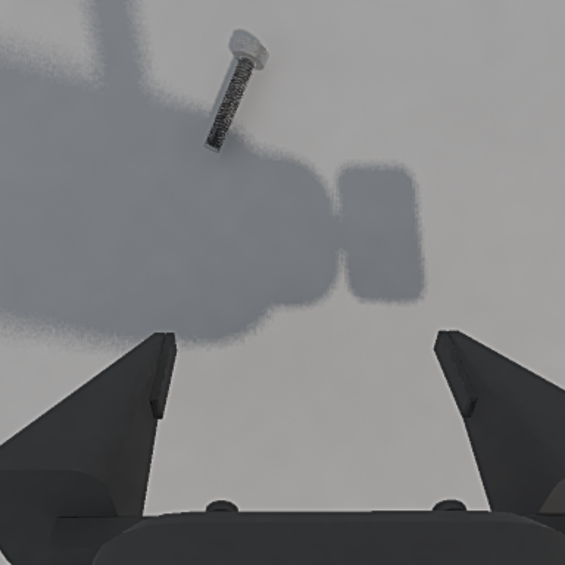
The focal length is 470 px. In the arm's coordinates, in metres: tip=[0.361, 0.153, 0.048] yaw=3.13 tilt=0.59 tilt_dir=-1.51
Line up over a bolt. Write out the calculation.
Bolt: at (247, 62)
Where the gripper would land: (300, 320)
Gap right in the picture ≈ -0.018 m
Gap up in the picture ≈ 0.086 m
Picture right, in the arm's axes = (cos(yaw), sin(yaw)) = (cos(3.13), sin(3.13)) = (-1.000, 0.012)
Picture up, in the arm's axes = (-sin(yaw), cos(yaw)) = (-0.012, -1.000)
Move = gap right × picture right + gap up × picture up = -0.018 × (-1.000, 0.012) + 0.086 × (-0.012, -1.000) = (0.017, -0.086) m
New position = tip + move = (0.361, 0.153) + (0.017, -0.086) = (0.378, 0.067) m
Length of the move = √(0.017² + (-0.086)²) = 0.088 m
Lined up before moving (within 0.02 m)? 0.088 ≥ 0.02, so no
